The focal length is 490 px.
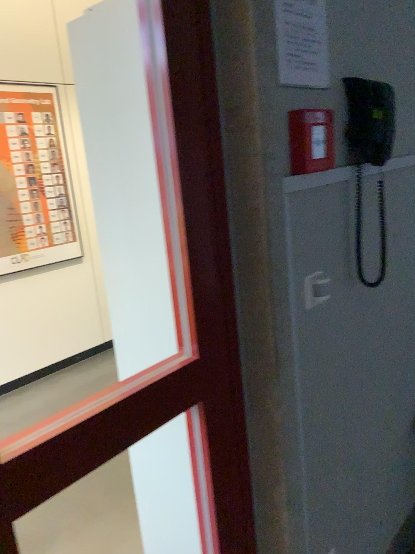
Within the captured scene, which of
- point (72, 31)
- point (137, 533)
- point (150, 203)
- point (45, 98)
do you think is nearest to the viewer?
point (150, 203)

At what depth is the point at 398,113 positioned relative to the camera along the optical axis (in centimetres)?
146

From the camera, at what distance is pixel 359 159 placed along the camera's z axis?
1.24 m

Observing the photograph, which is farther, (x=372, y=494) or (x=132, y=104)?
(x=372, y=494)

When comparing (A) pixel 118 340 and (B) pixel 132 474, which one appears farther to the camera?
(B) pixel 132 474

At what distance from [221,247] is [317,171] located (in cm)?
31

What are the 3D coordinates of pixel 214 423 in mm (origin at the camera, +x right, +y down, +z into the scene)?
(15, 307, 1024)

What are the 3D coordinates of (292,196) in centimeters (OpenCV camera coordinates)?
(19, -18, 107)

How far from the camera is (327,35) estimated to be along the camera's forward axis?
1.23m

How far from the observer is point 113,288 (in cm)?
151

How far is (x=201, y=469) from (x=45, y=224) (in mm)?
2974

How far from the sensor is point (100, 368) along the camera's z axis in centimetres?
384

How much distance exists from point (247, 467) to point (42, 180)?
3026 millimetres

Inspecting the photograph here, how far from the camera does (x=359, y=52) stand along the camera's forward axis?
4.32 feet

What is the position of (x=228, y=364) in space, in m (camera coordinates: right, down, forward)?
(0.04, 0.18, 1.03)

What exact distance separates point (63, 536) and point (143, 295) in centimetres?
125

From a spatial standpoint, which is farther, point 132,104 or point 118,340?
point 118,340

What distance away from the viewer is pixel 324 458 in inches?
53.4

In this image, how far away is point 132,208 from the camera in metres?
1.41

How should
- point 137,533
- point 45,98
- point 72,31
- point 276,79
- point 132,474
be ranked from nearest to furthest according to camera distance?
point 276,79 < point 72,31 < point 132,474 < point 137,533 < point 45,98

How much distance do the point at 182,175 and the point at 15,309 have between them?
118 inches

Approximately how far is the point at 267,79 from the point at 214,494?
86cm

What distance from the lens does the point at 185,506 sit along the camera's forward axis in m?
1.57
